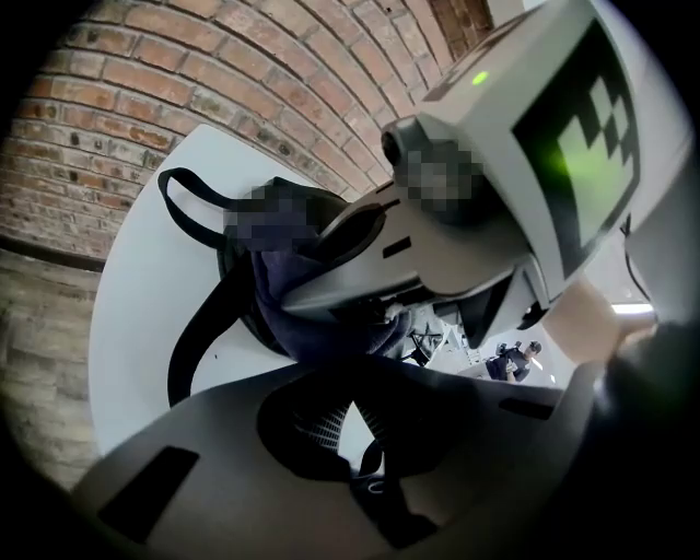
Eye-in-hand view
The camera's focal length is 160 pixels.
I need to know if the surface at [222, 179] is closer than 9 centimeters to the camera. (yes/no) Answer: No.
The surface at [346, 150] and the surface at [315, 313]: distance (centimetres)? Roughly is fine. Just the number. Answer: 47
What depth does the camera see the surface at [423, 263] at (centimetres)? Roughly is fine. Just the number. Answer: 6
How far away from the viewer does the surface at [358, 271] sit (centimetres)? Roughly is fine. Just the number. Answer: 9
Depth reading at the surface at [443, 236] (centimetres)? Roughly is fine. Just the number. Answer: 6
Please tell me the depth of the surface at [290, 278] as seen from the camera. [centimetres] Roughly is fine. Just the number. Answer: 12
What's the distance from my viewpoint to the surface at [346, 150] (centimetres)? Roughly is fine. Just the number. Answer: 40
